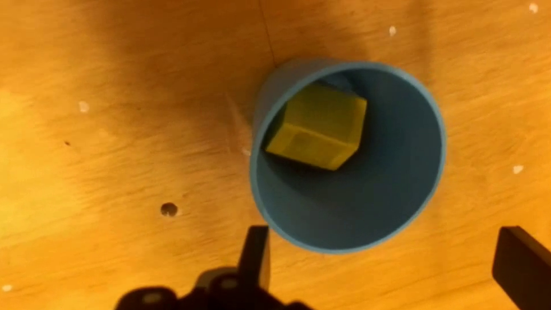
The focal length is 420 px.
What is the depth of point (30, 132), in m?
0.209
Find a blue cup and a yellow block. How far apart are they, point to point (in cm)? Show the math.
Blue cup: pixel (406, 178), depth ≈ 18.6 cm
Yellow block: pixel (318, 125), depth ≈ 19.0 cm
Difference in the image plane ≈ 4.6 cm
Depth difference = 19.0 - 18.6 = 0.4 cm
Straight-line distance = √(difference in the image plane² + depth difference²) = √(4.6² + 0.4²) = 4.6 cm
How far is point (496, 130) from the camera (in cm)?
26.7
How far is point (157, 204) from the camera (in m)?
0.239
